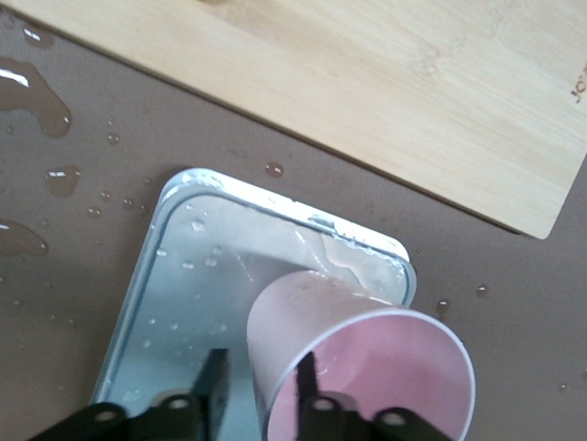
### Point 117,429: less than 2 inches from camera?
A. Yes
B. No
B

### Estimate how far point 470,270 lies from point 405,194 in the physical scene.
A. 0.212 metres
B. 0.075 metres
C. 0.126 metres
B

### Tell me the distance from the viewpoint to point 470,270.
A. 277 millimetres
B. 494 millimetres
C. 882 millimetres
A

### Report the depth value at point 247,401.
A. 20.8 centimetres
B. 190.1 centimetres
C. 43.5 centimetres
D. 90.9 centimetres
A

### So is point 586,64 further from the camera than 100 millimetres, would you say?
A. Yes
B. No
A

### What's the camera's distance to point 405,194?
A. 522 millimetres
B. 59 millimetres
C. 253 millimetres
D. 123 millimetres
C

